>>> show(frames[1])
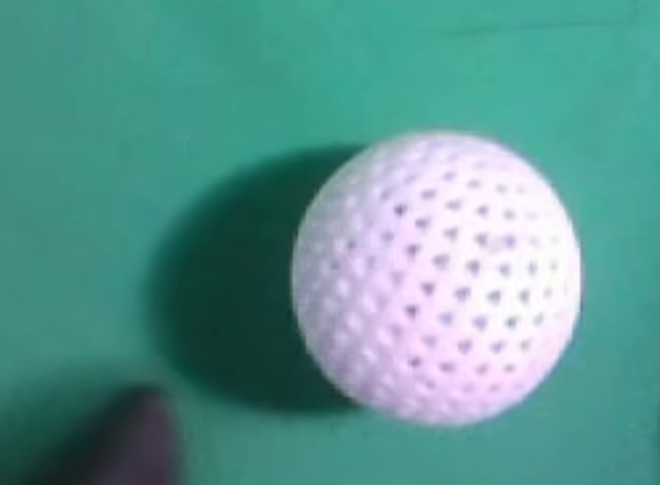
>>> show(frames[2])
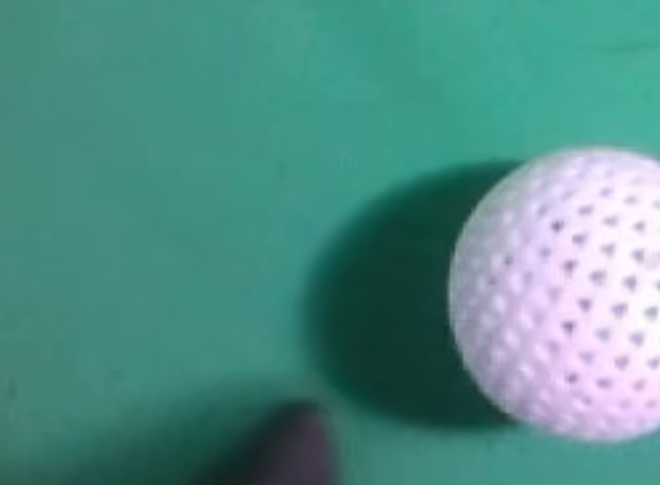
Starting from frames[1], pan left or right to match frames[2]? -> left
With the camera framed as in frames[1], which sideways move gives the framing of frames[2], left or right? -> left
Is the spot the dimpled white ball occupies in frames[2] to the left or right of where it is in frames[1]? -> right
